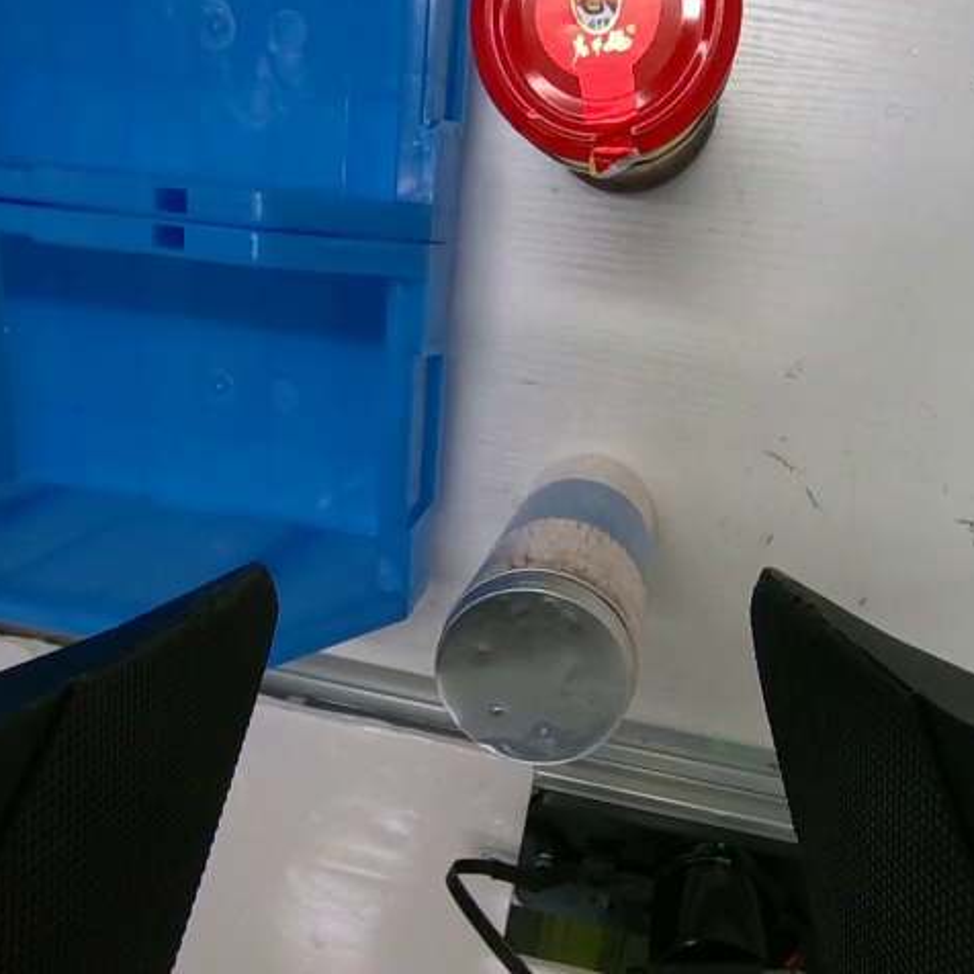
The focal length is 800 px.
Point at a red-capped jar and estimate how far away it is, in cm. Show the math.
Location: (610, 78)
Edges: (488, 92), (721, 92)
Size in the image = 721 - 488 = 233 px
Real size ~ 5.8 cm
Distance from the camera = focal length * real size / size in the image = 800 * 5.8 / 233 = 19.9 cm
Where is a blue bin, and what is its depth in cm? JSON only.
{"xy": [138, 410], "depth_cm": 38.5}
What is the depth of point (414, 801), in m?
0.42
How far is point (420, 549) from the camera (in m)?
0.34
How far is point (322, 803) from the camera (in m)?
0.43
